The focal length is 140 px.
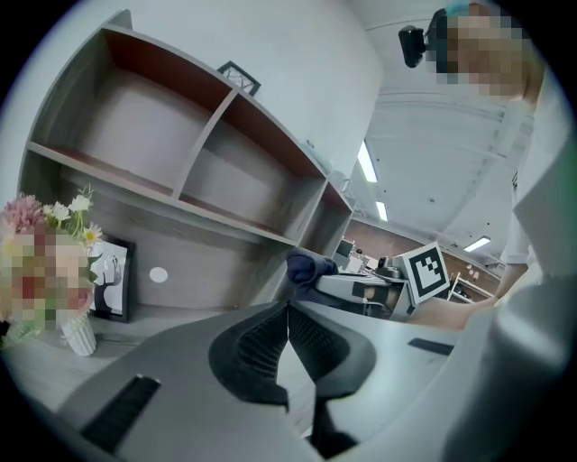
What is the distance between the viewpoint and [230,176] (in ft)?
1.063

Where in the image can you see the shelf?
(189, 171)

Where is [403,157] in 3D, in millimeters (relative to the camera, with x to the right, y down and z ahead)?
(1877, -1216, 1655)

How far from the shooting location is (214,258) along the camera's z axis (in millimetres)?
370

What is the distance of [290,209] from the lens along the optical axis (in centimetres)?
43.4

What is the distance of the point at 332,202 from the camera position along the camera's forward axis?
55.2 cm

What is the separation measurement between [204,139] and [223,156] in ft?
0.457

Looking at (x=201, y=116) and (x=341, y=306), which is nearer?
(x=341, y=306)

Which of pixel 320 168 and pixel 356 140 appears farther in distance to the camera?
pixel 356 140

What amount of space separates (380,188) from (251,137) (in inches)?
136.52

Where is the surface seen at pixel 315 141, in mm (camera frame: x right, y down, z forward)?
(69, -233, 307)

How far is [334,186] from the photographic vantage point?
40.7 cm

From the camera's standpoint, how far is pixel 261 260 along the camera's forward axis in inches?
18.23

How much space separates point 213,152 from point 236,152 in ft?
0.198

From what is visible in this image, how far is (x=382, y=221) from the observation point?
13.233 feet

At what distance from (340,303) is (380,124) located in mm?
2349

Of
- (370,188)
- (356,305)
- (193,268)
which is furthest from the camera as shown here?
(370,188)

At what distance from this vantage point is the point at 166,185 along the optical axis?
0.234m
